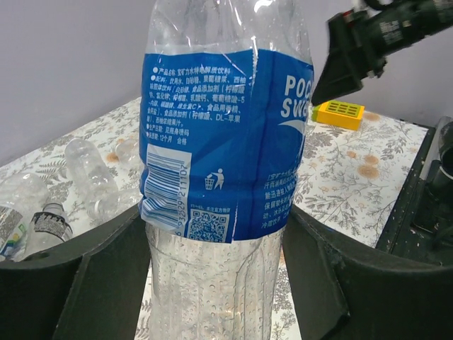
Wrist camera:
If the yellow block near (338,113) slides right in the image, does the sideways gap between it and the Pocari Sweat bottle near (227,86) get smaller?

no

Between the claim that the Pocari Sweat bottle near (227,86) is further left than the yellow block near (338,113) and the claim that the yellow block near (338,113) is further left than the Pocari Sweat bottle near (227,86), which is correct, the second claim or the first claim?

the first claim

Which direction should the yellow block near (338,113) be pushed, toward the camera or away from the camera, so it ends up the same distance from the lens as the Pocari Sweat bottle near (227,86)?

toward the camera

